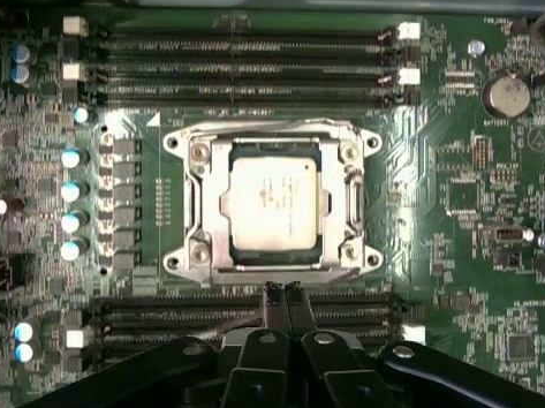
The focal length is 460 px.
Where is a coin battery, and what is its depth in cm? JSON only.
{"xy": [505, 92], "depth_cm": 22.0}
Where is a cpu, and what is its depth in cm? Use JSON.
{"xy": [274, 202], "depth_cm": 21.1}
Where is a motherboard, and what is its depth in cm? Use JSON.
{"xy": [471, 202], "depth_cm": 22.4}
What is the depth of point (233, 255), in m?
0.213
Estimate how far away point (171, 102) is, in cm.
21.5
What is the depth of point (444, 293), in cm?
22.3
